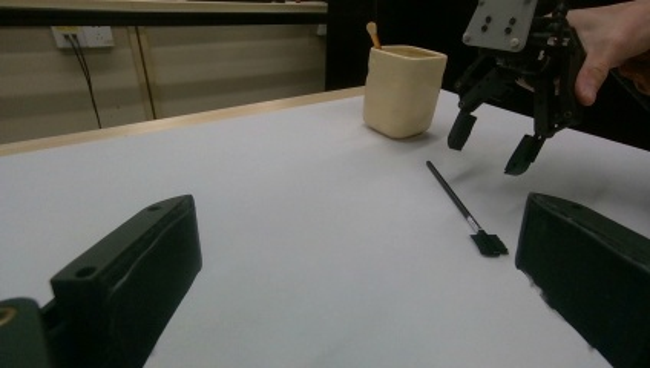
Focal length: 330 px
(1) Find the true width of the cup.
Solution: It measures about 0.100 m.
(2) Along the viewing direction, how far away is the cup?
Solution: It's about 0.407 m away.
